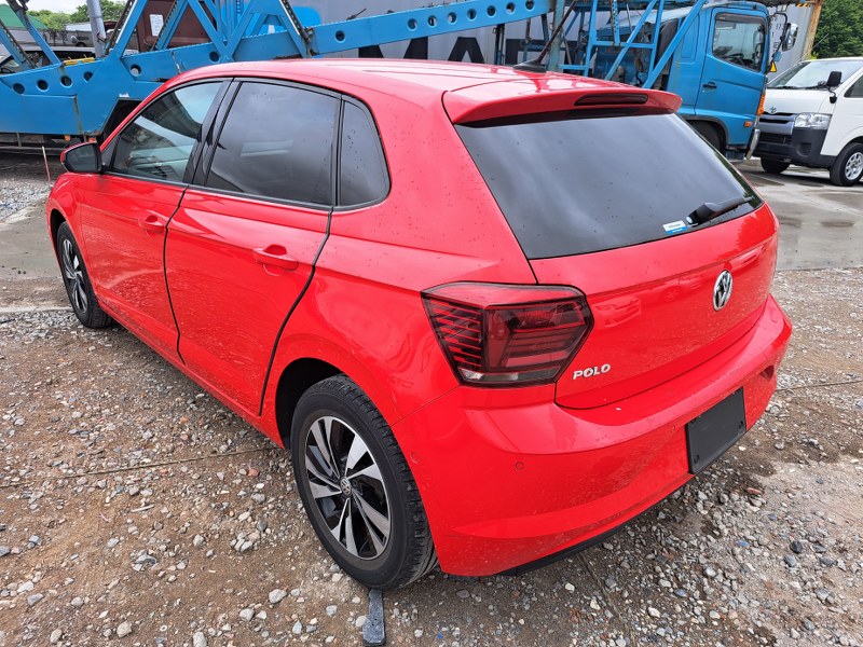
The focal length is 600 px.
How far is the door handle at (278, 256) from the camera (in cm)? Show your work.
Edge pixels: (253, 251), (298, 261)
True size ≈ 12.9 cm
Size in pixels = √((298 - 253)² + (261 - 251)²) = 46 px
Depth = focal length × true size / size in pixels = 600 × 12.9 / 46 = 168.3 cm
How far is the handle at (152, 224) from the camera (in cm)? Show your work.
Edge pixels: (138, 223), (166, 223)
True size ≈ 10.6 cm
Size in pixels = 166 - 138 = 28 px
Depth = focal length × true size / size in pixels = 600 × 10.6 / 28 = 227.1 cm
